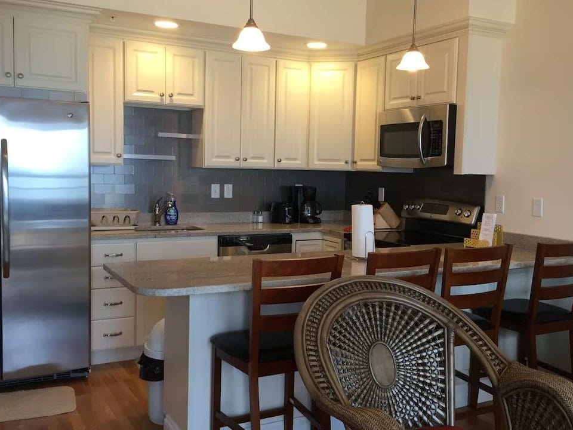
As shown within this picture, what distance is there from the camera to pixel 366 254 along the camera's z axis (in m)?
2.95

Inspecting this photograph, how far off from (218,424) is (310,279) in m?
0.72

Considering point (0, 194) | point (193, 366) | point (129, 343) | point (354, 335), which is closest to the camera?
point (354, 335)

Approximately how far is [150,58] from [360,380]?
310 centimetres

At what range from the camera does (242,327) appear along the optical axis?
2.59m

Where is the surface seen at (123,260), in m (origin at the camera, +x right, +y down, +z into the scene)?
(-1.10, 0.31, 4.00)

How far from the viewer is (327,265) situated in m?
2.36

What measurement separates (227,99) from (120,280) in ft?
7.95

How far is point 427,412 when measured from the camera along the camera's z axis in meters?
2.04

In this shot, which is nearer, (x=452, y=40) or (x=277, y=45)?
(x=452, y=40)

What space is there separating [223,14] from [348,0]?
1.04 meters

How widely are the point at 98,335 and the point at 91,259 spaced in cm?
52

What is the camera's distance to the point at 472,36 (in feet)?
12.0

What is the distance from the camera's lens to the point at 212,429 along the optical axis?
99.3 inches

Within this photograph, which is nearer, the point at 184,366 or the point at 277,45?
the point at 184,366

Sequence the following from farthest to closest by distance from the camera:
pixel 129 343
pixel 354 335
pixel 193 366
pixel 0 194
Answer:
pixel 129 343
pixel 0 194
pixel 193 366
pixel 354 335

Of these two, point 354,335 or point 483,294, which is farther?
point 483,294

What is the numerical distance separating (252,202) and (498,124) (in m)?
2.14

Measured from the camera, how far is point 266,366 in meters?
2.28

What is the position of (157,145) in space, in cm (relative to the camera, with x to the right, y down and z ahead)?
(-101, -54, 464)

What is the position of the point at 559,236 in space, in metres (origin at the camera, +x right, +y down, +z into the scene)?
(1.62, 0.13, 3.47)

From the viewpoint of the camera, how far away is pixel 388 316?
2.08 m

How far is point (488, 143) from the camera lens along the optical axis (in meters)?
3.84
